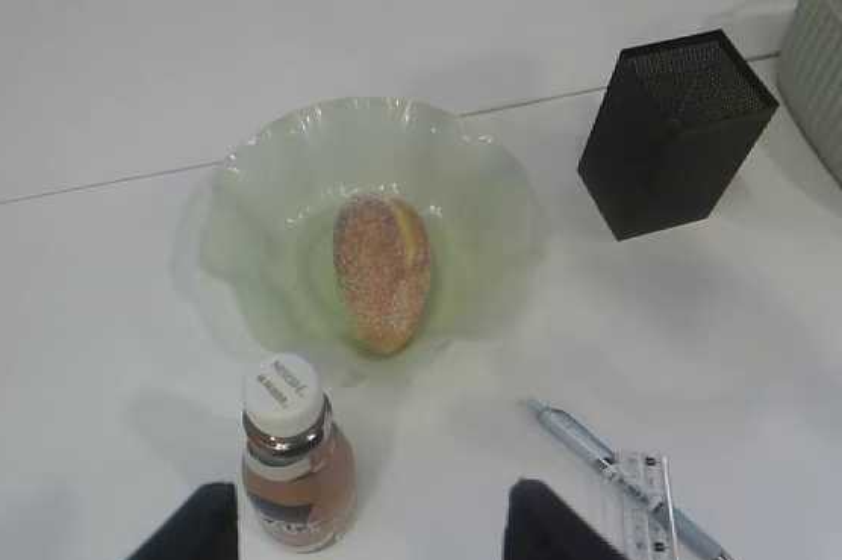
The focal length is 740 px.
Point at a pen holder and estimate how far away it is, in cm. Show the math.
Position in the image: (685, 109)
Edges: (606, 95), (732, 174)
Size in pixels = sqrt((732 - 606)**2 + (174 - 95)**2) = 149 px
True size ~ 9.6 cm
Depth = focal length * true size / size in pixels = 740 * 9.6 / 149 = 47.7 cm
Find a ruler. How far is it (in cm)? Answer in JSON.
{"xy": [648, 544], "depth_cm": 42.2}
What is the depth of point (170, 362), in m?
0.487
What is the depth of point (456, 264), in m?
0.519
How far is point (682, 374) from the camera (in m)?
0.478
